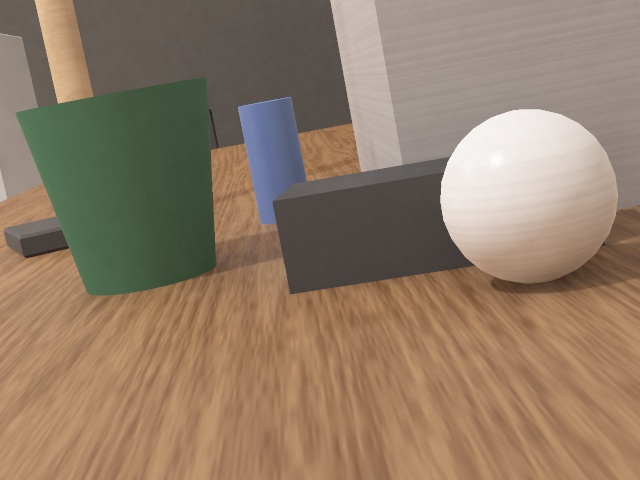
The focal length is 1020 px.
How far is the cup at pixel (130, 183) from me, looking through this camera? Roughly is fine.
Approximately 0.44 m
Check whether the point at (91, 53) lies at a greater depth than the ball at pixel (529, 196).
Yes
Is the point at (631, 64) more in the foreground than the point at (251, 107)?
Yes
